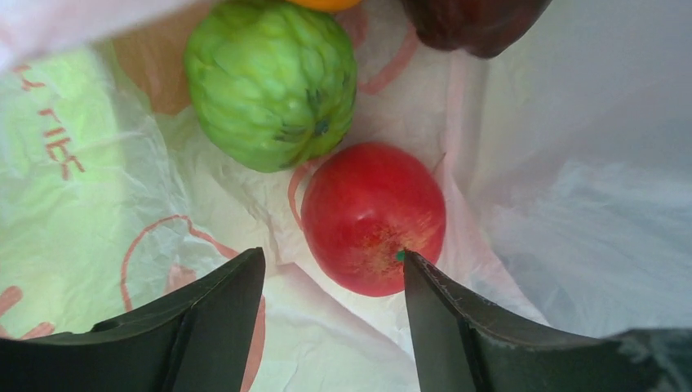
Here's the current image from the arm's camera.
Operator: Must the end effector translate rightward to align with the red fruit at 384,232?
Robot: Yes
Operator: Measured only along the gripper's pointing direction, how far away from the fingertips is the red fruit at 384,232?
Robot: 1.1 centimeters
